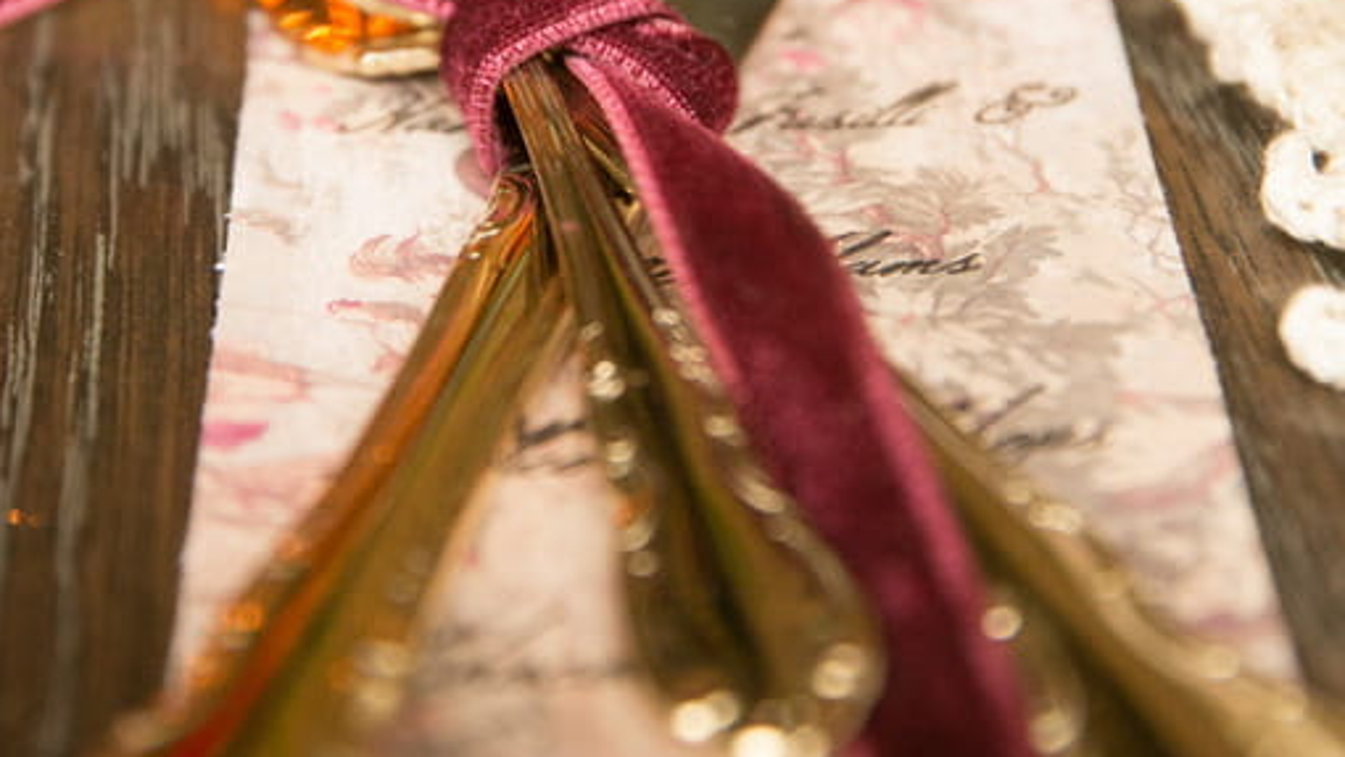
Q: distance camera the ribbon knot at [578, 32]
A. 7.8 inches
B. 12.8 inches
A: B
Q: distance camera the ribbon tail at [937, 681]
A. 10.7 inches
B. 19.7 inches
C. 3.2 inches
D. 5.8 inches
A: A
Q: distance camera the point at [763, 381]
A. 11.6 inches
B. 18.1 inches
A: A
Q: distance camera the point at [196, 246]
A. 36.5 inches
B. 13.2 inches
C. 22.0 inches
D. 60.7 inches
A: B
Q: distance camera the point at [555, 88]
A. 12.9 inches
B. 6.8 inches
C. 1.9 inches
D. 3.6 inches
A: A
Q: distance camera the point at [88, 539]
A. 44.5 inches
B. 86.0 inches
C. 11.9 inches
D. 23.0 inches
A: C
